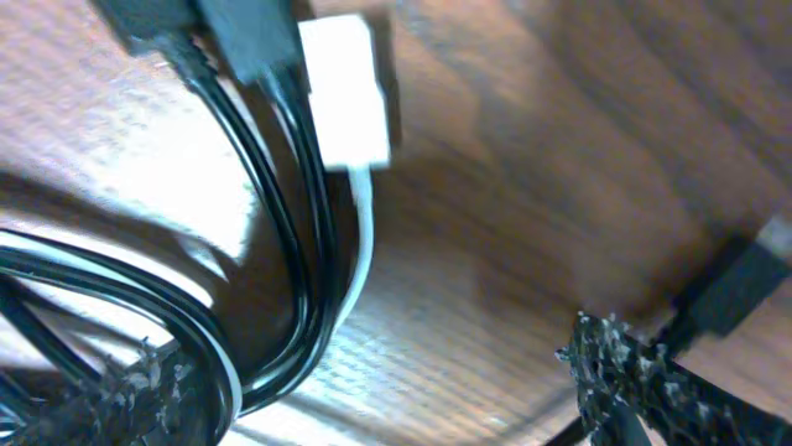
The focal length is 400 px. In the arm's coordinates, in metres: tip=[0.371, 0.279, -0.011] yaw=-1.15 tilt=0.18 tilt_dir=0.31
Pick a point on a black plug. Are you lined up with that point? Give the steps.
Black plug: at (730, 297)
Going straight down, the gripper lands at: (391, 362)
Gap right in the image ≈ 0.078 m
Gap up in the image ≈ 0.019 m
Image right, in the arm's axes = (cos(yaw), sin(yaw)) = (cos(-1.15), sin(-1.15)) = (0.408, -0.913)
Image up, in the arm's axes = (-sin(yaw), cos(yaw)) = (0.913, 0.408)
Move = gap right × image right + gap up × image up = 0.078 × (0.408, -0.913) + 0.019 × (0.913, 0.408) = (0.049, -0.063) m
New position = tip + move = (0.371, 0.279) + (0.049, -0.063) = (0.420, 0.216) m
Distance to move = √(0.049² + (-0.063)²) = 0.080 m
Lined up (within 0.02 m)? 0.080 ≥ 0.02, so no
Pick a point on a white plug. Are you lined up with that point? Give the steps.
White plug: at (344, 87)
Going straight down, the gripper lands at: (391, 362)
Gap right in the image ≈ -0.009 m
Gap up in the image ≈ 0.063 m
Image right, in the arm's axes = (cos(yaw), sin(yaw)) = (cos(-1.15), sin(-1.15)) = (0.408, -0.913)
Image up, in the arm's axes = (-sin(yaw), cos(yaw)) = (0.913, 0.408)
Move = gap right × image right + gap up × image up = -0.009 × (0.408, -0.913) + 0.063 × (0.913, 0.408) = (0.054, 0.034) m
New position = tip + move = (0.371, 0.279) + (0.054, 0.034) = (0.425, 0.313) m
Distance to move = √(0.054² + 0.034²) = 0.064 m
Lined up (within 0.02 m)? 0.064 ≥ 0.02, so no
